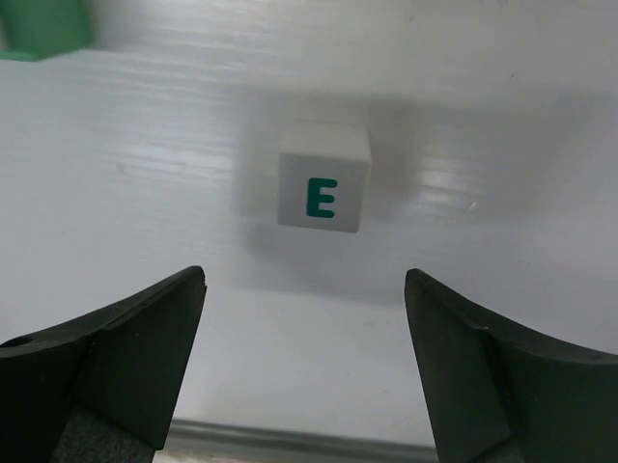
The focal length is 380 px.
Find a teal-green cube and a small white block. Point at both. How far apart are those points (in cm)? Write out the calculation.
Teal-green cube: pixel (43, 29), depth ≈ 11.2 cm
Small white block: pixel (324, 158), depth ≈ 12.0 cm
Difference in the image plane ≈ 9.2 cm
Depth difference = 12.0 - 11.2 = 0.8 cm
Straight-line distance = sqrt(difference in the image plane^2 + depth difference^2) = sqrt(9.2^2 + 0.8^2) = 9.2 cm
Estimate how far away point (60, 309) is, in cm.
21.3
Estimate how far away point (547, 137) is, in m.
0.140
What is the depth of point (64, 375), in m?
0.069
